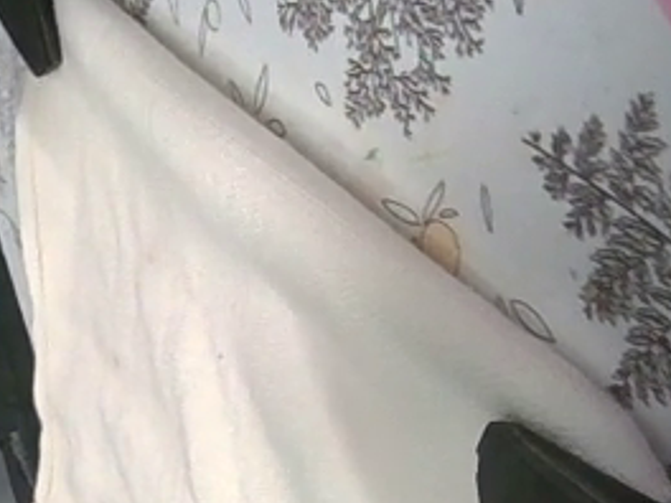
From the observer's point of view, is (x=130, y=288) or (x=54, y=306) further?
(x=54, y=306)

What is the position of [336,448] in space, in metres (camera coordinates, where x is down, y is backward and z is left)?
(0.038, -0.191, 0.000)

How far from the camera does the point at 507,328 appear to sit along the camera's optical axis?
0.151 m

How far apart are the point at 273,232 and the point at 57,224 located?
14.6cm

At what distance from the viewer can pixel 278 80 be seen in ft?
0.654

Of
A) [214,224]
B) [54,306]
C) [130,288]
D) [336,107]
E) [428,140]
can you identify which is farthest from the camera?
[54,306]

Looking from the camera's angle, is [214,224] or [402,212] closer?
[402,212]

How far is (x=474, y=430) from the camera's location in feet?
0.521

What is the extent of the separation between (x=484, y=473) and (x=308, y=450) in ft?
0.192

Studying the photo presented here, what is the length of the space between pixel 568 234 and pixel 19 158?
0.793 ft

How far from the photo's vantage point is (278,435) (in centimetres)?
21.0

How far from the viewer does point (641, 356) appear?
5.22 inches

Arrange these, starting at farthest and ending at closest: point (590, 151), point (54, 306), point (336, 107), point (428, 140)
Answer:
point (54, 306) → point (336, 107) → point (428, 140) → point (590, 151)

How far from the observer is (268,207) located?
0.648ft

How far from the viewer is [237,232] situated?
210 millimetres

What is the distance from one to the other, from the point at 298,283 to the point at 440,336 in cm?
4.1

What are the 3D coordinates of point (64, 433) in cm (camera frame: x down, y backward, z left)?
(6.7, -35.5, 9.9)

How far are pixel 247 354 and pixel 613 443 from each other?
10.0 centimetres

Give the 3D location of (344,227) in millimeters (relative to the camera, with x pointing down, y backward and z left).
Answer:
(-4, -179, -1)

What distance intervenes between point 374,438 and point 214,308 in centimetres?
6.3

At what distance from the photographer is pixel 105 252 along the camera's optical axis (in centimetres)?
29.1

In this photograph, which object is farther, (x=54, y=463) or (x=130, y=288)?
(x=54, y=463)

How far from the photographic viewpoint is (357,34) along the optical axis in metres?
0.174
